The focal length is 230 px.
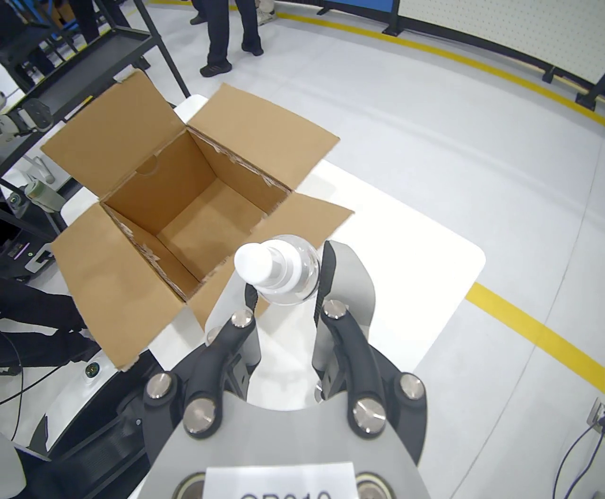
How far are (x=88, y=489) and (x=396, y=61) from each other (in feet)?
8.963

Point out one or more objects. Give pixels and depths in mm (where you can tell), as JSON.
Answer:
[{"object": "box", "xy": [118, 283], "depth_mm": 336}, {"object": "clear bottle", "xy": [280, 269]}, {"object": "white label", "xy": [280, 482], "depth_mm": 48}]

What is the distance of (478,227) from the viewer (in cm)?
107.9

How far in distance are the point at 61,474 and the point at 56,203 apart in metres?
0.948

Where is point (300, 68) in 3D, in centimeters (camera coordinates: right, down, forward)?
(3.1, -147.3, 175.3)

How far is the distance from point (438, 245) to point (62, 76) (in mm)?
1305

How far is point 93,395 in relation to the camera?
670 millimetres

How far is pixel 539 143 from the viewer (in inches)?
47.87

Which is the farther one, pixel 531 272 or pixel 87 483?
pixel 531 272

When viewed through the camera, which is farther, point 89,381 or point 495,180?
point 495,180

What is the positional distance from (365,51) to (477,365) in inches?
89.35

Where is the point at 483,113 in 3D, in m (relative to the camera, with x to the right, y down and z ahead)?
(1.188, -0.880, 1.345)

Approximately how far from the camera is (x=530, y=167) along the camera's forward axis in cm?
117.0

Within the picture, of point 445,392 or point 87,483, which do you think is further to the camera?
point 445,392

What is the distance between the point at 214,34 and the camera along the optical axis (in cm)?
152.9

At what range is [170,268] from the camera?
0.409 meters

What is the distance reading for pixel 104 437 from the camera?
0.653 m

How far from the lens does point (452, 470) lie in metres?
0.733
